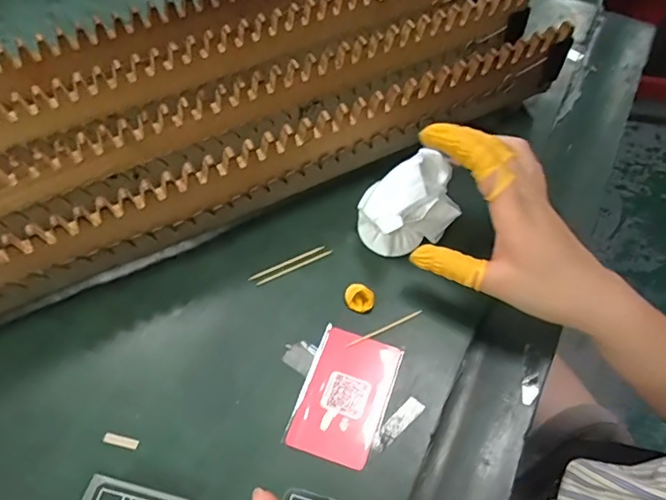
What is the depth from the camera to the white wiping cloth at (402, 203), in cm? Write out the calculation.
Edge pixels: (360, 239), (452, 167)
Real size parallel to the image plane ≈ 8.8 cm
Size in pixels = √((452 - 360)² + (239 - 167)²) = 117 px
Focal length ≈ 500 px
Distance = focal length · real size / size in pixels = 500 · 8.8 / 117 = 37.6 cm
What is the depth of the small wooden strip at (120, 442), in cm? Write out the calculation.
Edge pixels: (103, 436), (138, 446)
Real size parallel to the image plane ≈ 2.4 cm
Size in pixels = √((138 - 103)² + (446 - 436)²) = 36 px
Distance = focal length · real size / size in pixels = 500 · 2.4 / 36 = 33.3 cm
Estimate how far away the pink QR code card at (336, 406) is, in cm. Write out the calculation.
Edge pixels: (372, 339), (327, 461)
Real size parallel to the image plane ≈ 8.8 cm
Size in pixels = √((372 - 327)² + (461 - 339)²) = 130 px
Distance = focal length · real size / size in pixels = 500 · 8.8 / 130 = 33.8 cm
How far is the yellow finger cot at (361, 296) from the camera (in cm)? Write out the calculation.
Edge pixels: (343, 298), (375, 298)
Real size parallel to the image plane ≈ 2.3 cm
Size in pixels = 375 - 343 = 32 px
Distance = focal length · real size / size in pixels = 500 · 2.3 / 32 = 35.9 cm
